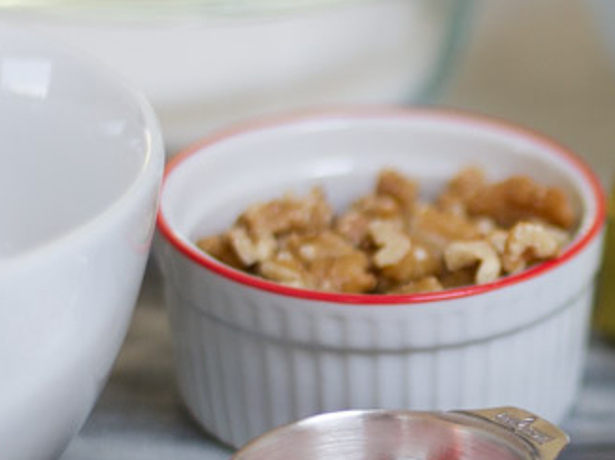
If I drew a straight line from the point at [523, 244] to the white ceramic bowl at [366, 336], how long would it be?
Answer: ~3.8 cm
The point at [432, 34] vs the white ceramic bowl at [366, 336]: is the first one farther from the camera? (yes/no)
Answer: yes
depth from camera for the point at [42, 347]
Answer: ~41.4 cm
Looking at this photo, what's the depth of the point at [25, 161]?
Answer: ~47.4 cm
